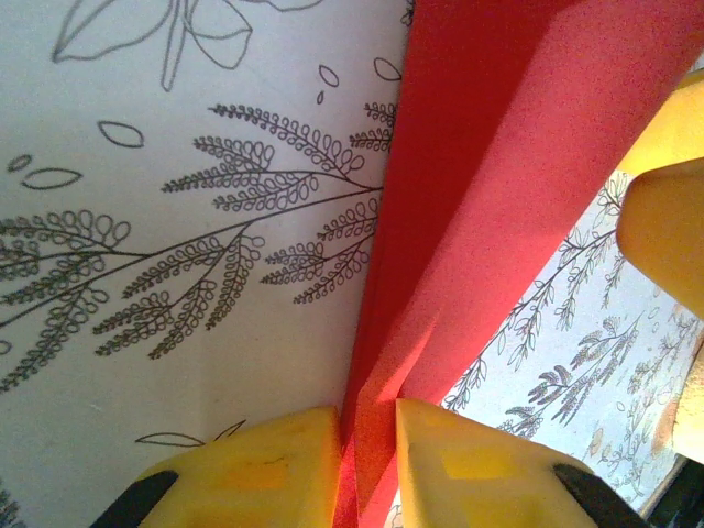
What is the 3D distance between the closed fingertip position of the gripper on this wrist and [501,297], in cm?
4.2

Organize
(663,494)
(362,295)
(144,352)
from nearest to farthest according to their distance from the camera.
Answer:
(144,352) < (362,295) < (663,494)

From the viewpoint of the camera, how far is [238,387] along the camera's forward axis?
7.7 cm

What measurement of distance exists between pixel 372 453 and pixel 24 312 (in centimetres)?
6.9

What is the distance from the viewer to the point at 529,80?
7.7cm

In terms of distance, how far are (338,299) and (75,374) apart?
0.045 m

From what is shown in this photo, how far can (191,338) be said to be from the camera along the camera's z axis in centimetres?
7.0

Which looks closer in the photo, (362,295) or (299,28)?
(299,28)

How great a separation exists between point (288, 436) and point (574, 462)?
4.6 centimetres

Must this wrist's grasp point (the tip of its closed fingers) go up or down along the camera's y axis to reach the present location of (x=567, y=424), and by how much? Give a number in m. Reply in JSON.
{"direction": "down", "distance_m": 0.029}

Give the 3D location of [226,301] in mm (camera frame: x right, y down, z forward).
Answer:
(-22, 6, 72)

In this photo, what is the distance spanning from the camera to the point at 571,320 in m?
0.151

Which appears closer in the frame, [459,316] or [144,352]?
[144,352]

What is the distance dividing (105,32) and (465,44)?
0.187 ft

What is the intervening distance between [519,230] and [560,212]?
12mm

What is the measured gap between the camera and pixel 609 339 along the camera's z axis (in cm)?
17.5

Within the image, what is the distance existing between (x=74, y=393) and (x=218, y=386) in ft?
0.071

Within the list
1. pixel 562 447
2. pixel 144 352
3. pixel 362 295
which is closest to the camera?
pixel 144 352

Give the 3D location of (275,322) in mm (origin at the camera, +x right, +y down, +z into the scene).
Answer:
(-15, 11, 78)

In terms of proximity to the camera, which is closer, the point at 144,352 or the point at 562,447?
the point at 144,352

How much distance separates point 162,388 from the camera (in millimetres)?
69

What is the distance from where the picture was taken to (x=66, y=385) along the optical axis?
6.0cm

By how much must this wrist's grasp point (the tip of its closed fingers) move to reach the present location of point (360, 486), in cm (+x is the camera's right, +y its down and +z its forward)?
(-0.1, 1.5, 0.1)

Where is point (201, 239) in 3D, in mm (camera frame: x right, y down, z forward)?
(-24, -4, 67)

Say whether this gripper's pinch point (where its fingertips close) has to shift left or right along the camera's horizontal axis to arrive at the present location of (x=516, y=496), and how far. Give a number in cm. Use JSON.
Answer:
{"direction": "right", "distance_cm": 2.0}

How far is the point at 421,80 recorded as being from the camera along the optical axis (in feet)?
0.256

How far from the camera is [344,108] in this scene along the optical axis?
77 mm
